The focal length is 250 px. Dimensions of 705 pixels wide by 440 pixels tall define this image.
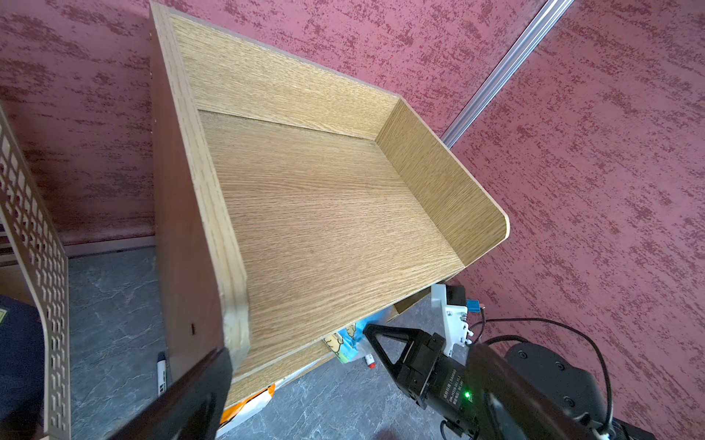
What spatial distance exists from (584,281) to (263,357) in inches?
28.77

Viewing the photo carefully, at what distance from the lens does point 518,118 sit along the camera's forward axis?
25.30 inches

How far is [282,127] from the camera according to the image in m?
0.320

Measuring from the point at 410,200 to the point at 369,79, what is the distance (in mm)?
246

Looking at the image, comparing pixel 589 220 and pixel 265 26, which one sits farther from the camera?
pixel 589 220

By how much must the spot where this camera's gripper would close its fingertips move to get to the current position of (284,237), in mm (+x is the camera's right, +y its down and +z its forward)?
(-58, -35, 123)

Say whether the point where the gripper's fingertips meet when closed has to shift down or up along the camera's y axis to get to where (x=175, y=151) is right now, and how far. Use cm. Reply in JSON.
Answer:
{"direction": "up", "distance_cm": 8.8}

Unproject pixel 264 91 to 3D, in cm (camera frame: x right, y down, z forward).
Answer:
(-9.7, -13.7, 28.2)

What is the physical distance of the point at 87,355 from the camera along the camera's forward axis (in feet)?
1.123

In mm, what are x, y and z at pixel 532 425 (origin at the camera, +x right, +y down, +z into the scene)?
(47, 50, 64)

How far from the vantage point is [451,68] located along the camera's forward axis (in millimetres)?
557

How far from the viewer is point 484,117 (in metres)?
0.704

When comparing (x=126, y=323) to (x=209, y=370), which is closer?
(x=209, y=370)

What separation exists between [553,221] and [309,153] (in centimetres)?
62.8

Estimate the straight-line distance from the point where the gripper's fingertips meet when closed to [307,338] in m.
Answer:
0.089

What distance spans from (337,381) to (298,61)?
0.503m

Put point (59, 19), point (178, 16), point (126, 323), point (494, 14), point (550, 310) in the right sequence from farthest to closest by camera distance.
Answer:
point (550, 310) → point (494, 14) → point (126, 323) → point (59, 19) → point (178, 16)

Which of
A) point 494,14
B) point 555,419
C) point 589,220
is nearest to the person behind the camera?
point 555,419

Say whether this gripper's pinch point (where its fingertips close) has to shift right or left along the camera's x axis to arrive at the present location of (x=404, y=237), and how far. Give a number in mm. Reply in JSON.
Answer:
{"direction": "right", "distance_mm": 67}

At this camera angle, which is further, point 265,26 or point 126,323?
point 126,323

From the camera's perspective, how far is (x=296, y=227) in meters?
0.232

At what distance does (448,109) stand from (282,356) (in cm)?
70.4

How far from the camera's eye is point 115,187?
1.279ft

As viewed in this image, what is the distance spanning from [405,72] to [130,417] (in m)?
0.682

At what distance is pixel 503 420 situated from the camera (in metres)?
0.079

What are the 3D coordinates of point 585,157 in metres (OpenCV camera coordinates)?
(0.528, -0.128, 0.553)

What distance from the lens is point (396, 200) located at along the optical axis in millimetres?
353
